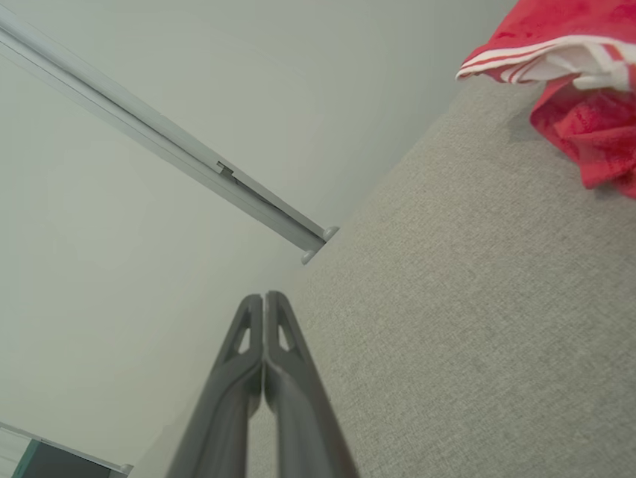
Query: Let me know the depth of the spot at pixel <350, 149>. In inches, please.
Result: 29.2 inches.
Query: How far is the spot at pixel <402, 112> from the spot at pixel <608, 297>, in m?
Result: 0.602 meters.
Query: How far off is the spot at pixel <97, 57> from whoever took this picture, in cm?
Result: 60.7 centimeters.
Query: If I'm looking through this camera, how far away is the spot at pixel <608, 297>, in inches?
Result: 7.2 inches.
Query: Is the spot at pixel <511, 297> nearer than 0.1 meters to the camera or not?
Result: No.
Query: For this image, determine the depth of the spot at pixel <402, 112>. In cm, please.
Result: 72.6 centimeters.
